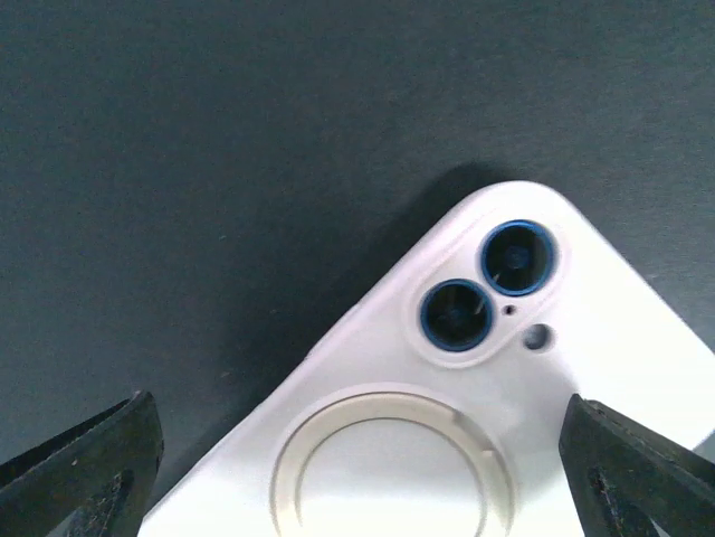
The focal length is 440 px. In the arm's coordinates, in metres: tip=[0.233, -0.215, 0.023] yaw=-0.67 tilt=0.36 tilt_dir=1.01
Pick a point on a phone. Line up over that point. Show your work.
Phone: pixel (416, 424)
Spot straight below the gripper: (362, 415)
Offset right in the image: about 0.012 m
Offset up in the image: about -0.002 m
Image right, in the arm's axes = (cos(yaw), sin(yaw)) = (cos(-0.67), sin(-0.67)) = (0.784, -0.621)
Image up, in the arm's axes = (-sin(yaw), cos(yaw)) = (0.621, 0.784)
Move = offset right * image right + offset up * image up = 0.012 * (0.784, -0.621) + (-0.002) * (0.621, 0.784) = (0.008, -0.009) m
Target = tip + move = (0.233, -0.215) + (0.008, -0.009) = (0.241, -0.224) m
Distance to move = sqrt(0.008^2 + (-0.009)^2) = 0.012 m
Lined up before the move (within 0.02 m)? 0.012 < 0.02, so yes
